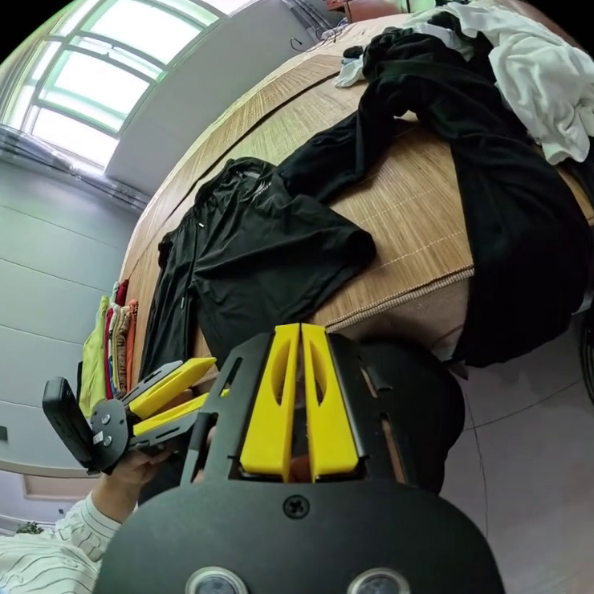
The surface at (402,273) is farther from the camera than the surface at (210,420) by 139 millimetres.
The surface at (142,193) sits 2194 millimetres from the camera.
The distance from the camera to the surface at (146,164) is 1941 millimetres.
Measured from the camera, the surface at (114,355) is 632 millimetres away.
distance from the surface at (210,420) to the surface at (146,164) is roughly 2902 millimetres
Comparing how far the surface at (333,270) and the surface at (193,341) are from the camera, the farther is the surface at (193,341).
